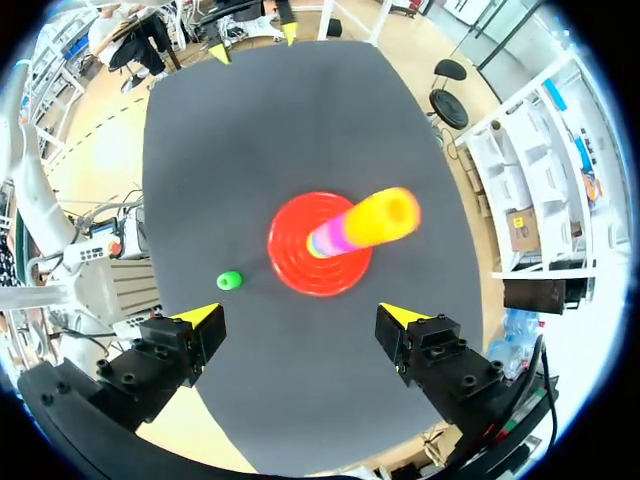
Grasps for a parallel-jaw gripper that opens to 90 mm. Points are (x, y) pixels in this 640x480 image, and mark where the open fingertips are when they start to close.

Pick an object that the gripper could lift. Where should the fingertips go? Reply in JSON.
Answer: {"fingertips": [[343, 193], [380, 262]]}

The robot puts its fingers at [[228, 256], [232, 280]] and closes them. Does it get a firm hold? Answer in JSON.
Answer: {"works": false, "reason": "finger_hits_object"}

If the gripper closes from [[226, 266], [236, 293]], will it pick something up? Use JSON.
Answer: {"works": true}

